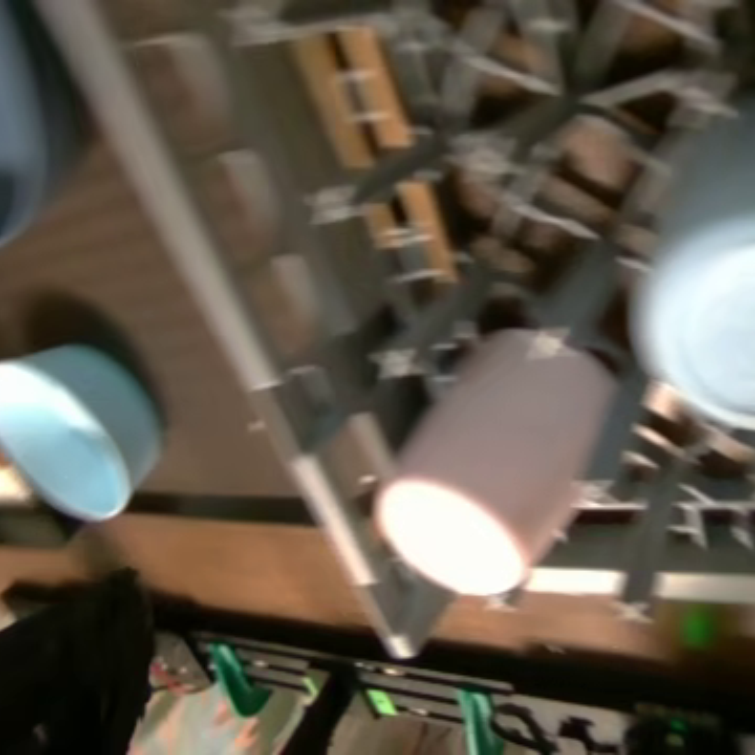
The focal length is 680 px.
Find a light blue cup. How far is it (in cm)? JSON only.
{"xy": [42, 433], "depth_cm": 47.6}
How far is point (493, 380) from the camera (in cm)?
24.9
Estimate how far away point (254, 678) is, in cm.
56.3
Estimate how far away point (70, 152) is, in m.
0.330
